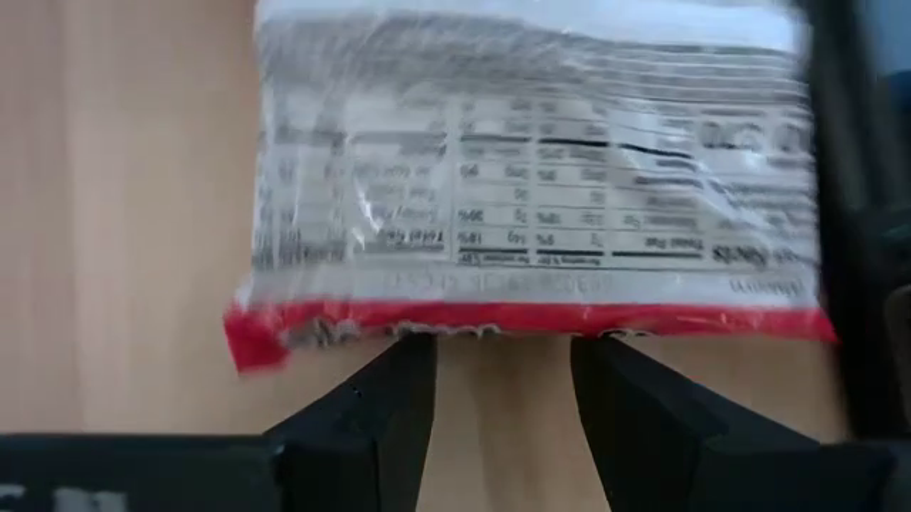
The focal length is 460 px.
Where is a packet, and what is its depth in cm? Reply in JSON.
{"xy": [534, 201], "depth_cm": 9.5}
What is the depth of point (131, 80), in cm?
12.0
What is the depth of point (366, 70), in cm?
9.3
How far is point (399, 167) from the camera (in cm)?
9.3
